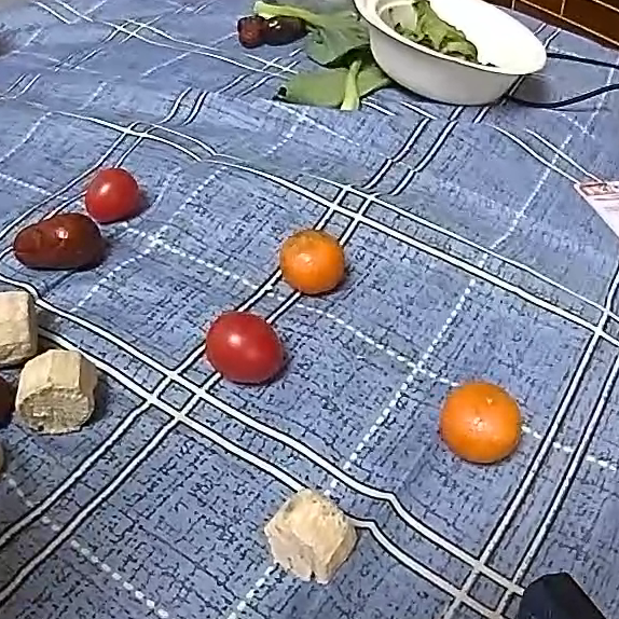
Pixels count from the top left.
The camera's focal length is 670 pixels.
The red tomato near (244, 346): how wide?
3.2 centimeters.
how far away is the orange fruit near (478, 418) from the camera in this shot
25.1 centimeters.
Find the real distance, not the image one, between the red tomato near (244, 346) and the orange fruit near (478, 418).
10.0 centimeters.
